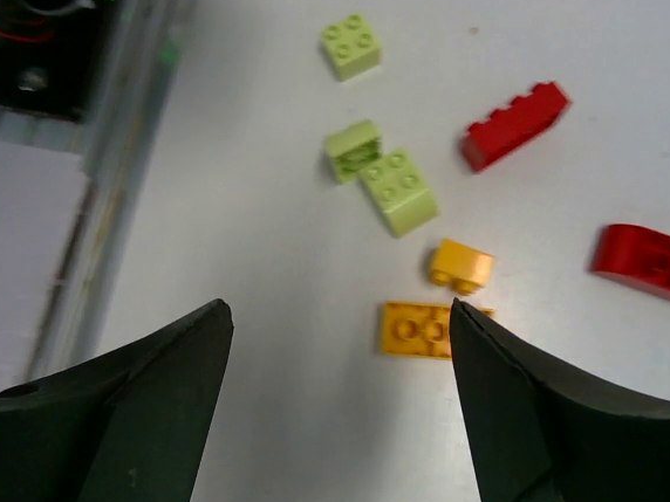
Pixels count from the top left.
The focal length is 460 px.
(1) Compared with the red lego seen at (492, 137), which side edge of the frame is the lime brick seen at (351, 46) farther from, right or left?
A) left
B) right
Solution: B
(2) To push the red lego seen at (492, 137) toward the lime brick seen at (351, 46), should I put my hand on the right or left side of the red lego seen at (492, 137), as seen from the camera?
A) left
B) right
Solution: B
